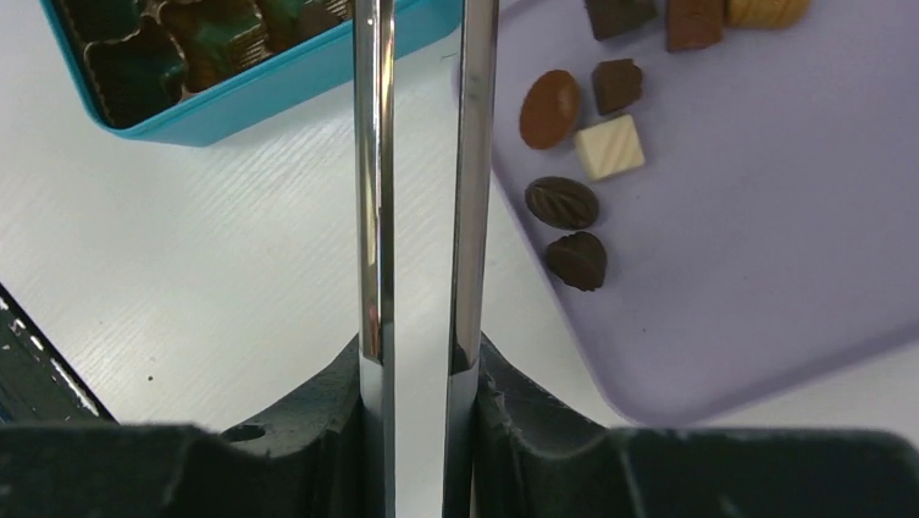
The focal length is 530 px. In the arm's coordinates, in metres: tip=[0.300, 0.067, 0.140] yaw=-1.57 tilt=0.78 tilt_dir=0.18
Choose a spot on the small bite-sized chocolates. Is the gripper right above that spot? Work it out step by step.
Small bite-sized chocolates: pixel (608, 147)
Spot straight below the gripper: (464, 272)
Offset right in the image ≈ 0.066 m
Offset up in the image ≈ 0.061 m
Image right, in the arm's axes = (cos(yaw), sin(yaw)) = (cos(-1.57), sin(-1.57)) = (0.001, -1.000)
Image up, in the arm's axes = (-sin(yaw), cos(yaw)) = (1.000, 0.001)
Move = offset right * image right + offset up * image up = 0.066 * (0.001, -1.000) + 0.061 * (1.000, 0.001) = (0.061, -0.066) m
New position = tip + move = (0.300, 0.067) + (0.061, -0.066) = (0.361, 0.001) m
Length of the move = sqrt(0.061^2 + (-0.066)^2) = 0.090 m
Lined up (within 0.02 m)? 0.090 >= 0.02, so no
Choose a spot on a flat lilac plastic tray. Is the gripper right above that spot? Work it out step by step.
Flat lilac plastic tray: pixel (763, 246)
Spot straight below the gripper: (464, 272)
Offset right in the image ≈ 0.141 m
Offset up in the image ≈ 0.016 m
Image right, in the arm's axes = (cos(yaw), sin(yaw)) = (cos(-1.57), sin(-1.57)) = (0.001, -1.000)
Image up, in the arm's axes = (-sin(yaw), cos(yaw)) = (1.000, 0.001)
Move = offset right * image right + offset up * image up = 0.141 * (0.001, -1.000) + 0.016 * (1.000, 0.001) = (0.016, -0.141) m
New position = tip + move = (0.300, 0.067) + (0.016, -0.141) = (0.316, -0.074) m
Length of the move = sqrt(0.016^2 + (-0.141)^2) = 0.142 m
Lined up (within 0.02 m)? 0.142 >= 0.02, so no
